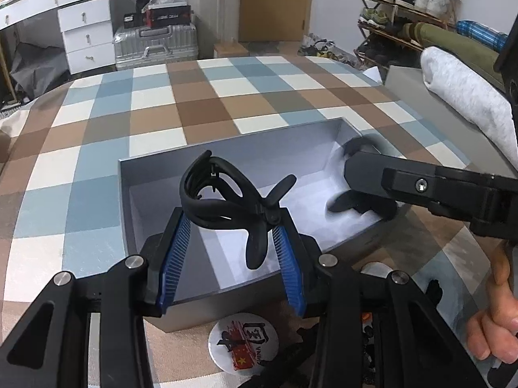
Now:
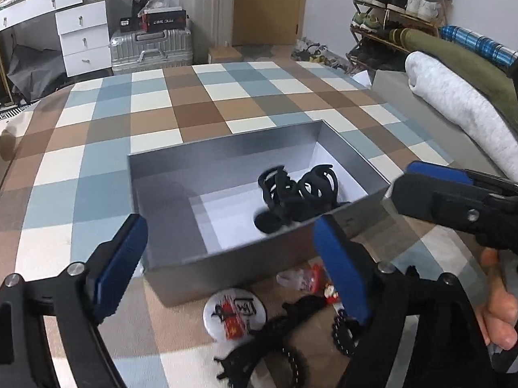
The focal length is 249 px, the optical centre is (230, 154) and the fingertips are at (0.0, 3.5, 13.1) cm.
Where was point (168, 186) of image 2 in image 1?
[169, 193]
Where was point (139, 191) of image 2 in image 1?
[134, 200]
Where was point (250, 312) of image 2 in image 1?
[261, 339]
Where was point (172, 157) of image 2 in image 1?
[173, 161]
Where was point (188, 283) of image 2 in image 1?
[192, 310]
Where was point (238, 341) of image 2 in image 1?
[247, 373]
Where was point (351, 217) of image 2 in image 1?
[377, 233]
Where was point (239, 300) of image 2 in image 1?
[249, 326]
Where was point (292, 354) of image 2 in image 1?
[306, 384]
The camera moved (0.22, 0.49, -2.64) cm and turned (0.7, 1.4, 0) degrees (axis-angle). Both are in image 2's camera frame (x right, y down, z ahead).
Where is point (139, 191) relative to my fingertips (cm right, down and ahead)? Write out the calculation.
Same point in image 1: (134, 200)
Lens distortion: small
Corrected for the turn = (134, 200) rotated by (-0.7, -1.4, 0) degrees = (127, 204)
Disparity in y = 204 - 191 = 13 px
Pixels from centre = 204 - 154 = 50 px
Depth = (focal length * move down - pixels from centre * move ahead) / disparity = (249 * 0.49 - 50 * (-2.64)) / 13 = (122.01 - (-132)) / 13 = 254.01 / 13 = 19.5 cm
Right of the camera ~ -7.5 cm
Down from the camera ~ 3.1 cm
Offset = (right, down, depth) - fingertips = (-7.5, 3.1, 19.5) - (0.0, 3.5, 13.1) = (-7.5, -0.4, 6.4) cm
If I closed now, would that point be between the fingertips? no
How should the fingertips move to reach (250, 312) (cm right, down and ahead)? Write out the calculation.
Same point in image 1: (261, 339)
Lens distortion: too large to triangulate
Estimated depth ~ 14.3 cm
Right of the camera ~ 1.3 cm
Down from the camera ~ 10.7 cm
Offset = (right, down, depth) - fingertips = (1.3, 10.7, 14.3) - (0.0, 3.5, 13.1) = (1.3, 7.2, 1.2) cm
If I closed now, would that point be between the fingertips? no
